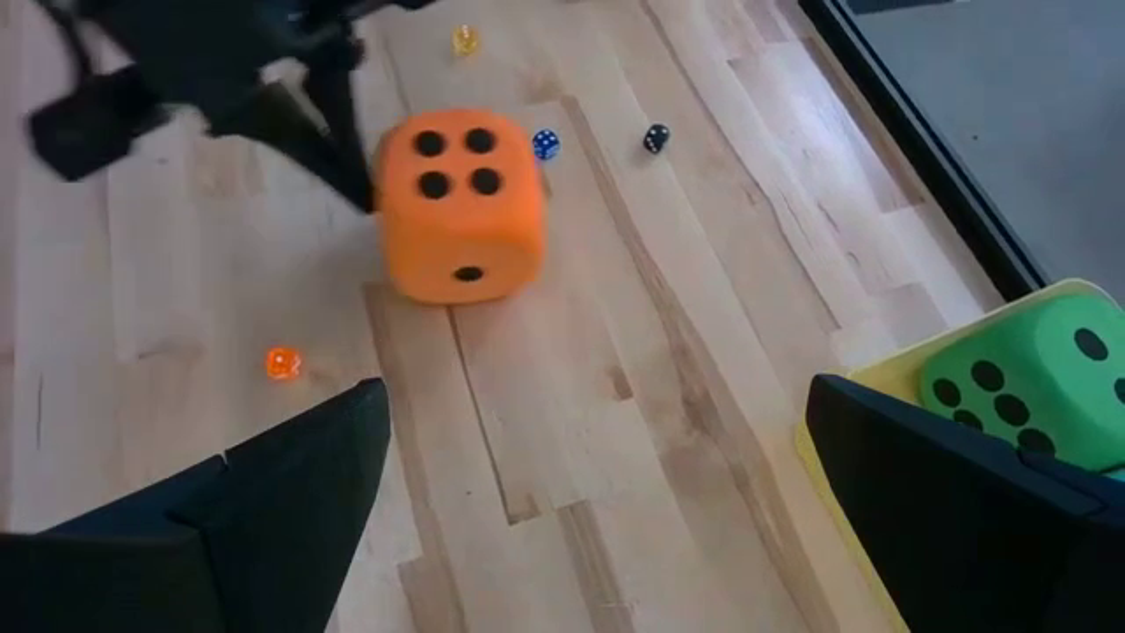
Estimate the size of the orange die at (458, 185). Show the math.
Actual size ≈ 10.0 cm
Edges: (450, 112), (473, 302)
Size in pixels = √((473 − 450)² + (302 − 112)²) = 191 px
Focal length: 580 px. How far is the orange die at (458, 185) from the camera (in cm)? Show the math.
Depth = focal length × actual size / size in pixels = 580 × 10.0 / 191 = 30.4 cm
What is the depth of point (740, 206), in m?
0.391
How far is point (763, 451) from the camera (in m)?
0.321
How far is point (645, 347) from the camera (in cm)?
34.0
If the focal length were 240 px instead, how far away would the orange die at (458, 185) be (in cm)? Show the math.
Depth = focal length × actual size / size in pixels = 240 × 10.0 / 191 = 12.6 cm
